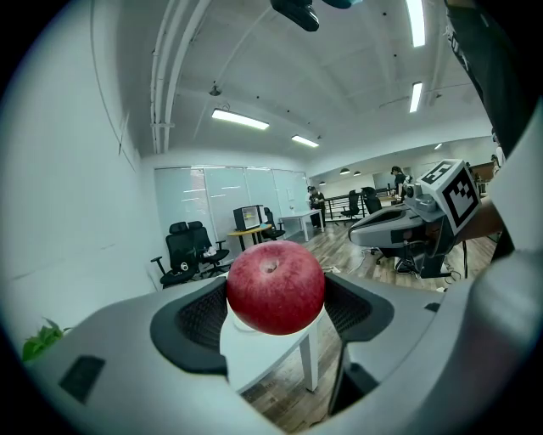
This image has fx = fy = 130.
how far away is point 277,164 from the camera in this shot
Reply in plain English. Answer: It's 4.05 meters away.
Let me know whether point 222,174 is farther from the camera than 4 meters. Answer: no
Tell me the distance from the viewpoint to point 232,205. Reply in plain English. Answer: Approximately 2.97 meters.
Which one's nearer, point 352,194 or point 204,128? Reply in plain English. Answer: Point 204,128 is nearer the lens.
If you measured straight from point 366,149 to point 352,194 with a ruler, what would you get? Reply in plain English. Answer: Best guess: 1.55 meters.
